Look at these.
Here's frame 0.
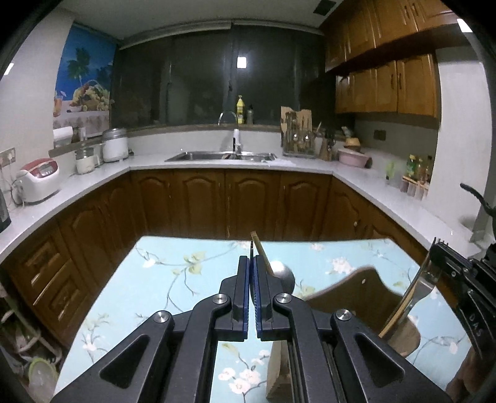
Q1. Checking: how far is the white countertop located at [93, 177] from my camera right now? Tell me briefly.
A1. About 90.7 cm.

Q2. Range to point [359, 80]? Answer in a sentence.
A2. I'd say 104.1 cm.

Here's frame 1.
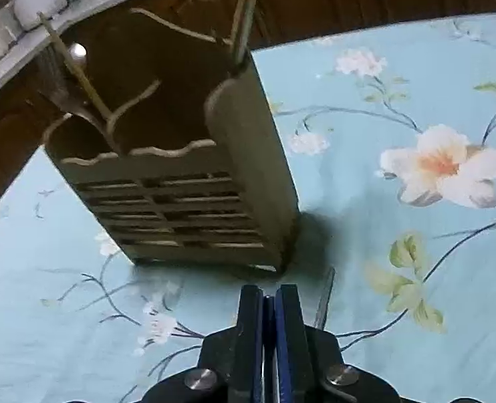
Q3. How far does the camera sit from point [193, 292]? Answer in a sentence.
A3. The depth is 30.2 cm.

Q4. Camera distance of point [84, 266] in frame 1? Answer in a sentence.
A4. I'd say 36.9 cm.

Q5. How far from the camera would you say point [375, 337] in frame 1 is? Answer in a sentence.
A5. I'd estimate 22.8 cm.

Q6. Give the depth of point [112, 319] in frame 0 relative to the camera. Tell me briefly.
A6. 23.0 cm or so.

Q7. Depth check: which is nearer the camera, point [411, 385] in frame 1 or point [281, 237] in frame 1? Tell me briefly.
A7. point [411, 385] in frame 1

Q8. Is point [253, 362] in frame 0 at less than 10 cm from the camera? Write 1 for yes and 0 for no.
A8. 0

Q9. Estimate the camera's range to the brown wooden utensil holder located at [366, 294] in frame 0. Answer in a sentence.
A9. It's 14.8 cm away.

